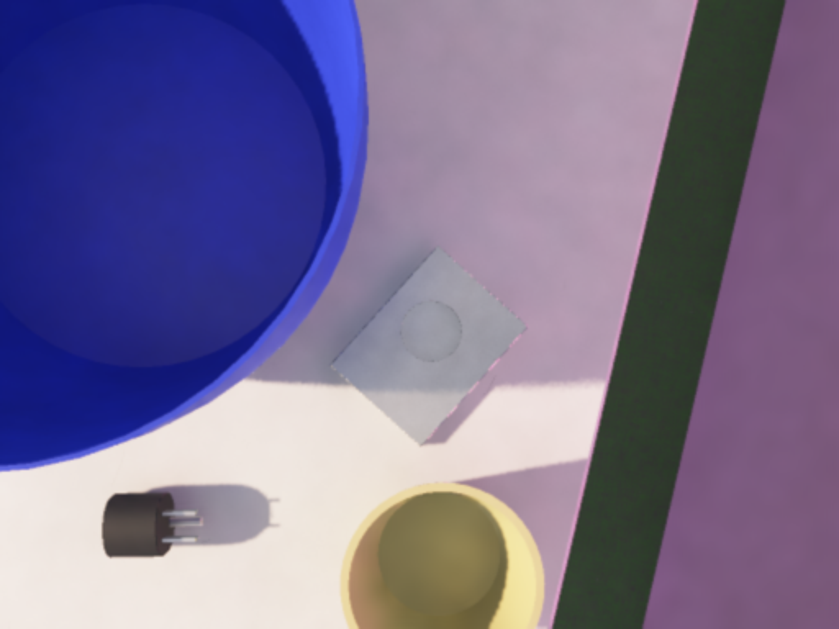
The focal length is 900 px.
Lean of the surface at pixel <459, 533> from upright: 90 deg
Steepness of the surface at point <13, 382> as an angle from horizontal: 76 deg
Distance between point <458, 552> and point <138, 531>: 15.7 cm
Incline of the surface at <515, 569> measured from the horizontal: 80 deg
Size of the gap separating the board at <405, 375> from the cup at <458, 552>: 1.9 cm
